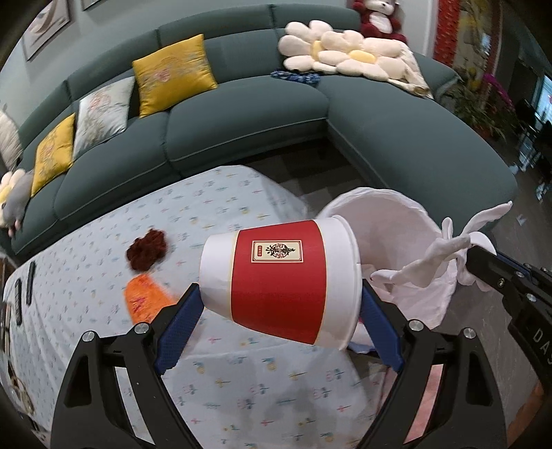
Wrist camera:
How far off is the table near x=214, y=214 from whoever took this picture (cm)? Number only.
37.6

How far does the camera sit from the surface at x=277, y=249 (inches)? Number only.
4.4

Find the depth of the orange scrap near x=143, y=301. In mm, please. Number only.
253

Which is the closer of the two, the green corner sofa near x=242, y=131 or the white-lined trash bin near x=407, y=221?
white-lined trash bin

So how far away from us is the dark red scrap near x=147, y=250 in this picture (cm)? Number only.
31.4

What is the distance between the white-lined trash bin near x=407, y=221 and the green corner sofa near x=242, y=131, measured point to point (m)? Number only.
0.654

